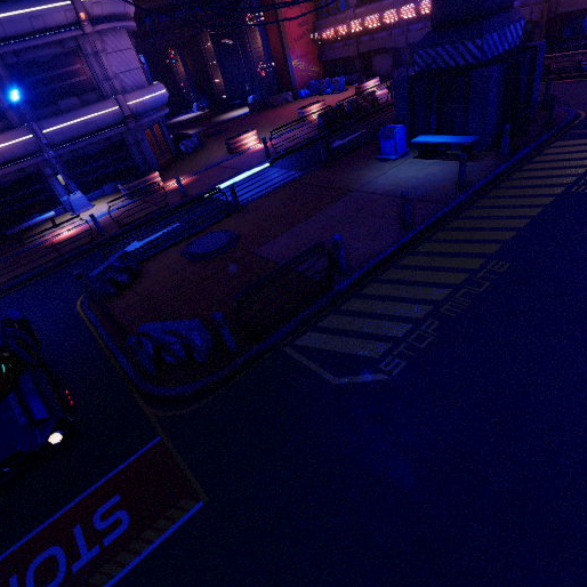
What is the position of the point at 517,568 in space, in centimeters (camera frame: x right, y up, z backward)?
(259, -318, -407)

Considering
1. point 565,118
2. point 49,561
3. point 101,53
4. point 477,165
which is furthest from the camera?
point 101,53

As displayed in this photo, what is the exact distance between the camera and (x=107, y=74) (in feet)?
70.3

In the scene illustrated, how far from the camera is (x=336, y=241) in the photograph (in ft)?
29.7

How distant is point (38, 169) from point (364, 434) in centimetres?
2344

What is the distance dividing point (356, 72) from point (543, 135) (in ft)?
84.4

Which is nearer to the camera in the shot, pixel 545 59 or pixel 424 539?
pixel 424 539

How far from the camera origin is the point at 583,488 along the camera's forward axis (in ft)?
15.1

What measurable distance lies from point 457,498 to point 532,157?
12928 millimetres

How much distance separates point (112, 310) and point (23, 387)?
4229 mm

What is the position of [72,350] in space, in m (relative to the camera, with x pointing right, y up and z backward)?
(-6.16, -1.59, -10.03)

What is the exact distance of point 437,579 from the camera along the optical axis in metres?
4.14

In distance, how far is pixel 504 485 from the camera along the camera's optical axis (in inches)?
189

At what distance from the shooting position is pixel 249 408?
22.7ft

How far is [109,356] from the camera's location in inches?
369

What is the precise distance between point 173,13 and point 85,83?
16.4 m

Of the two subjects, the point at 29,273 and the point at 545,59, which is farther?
the point at 545,59

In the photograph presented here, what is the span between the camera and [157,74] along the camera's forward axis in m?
55.8

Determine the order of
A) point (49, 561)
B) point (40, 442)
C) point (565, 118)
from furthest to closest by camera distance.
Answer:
point (565, 118) > point (40, 442) > point (49, 561)

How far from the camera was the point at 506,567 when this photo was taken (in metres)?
4.10

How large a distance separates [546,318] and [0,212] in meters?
25.4

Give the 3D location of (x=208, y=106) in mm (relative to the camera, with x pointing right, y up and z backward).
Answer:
(-11202, 24299, -49232)

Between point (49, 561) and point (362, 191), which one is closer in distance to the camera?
point (49, 561)
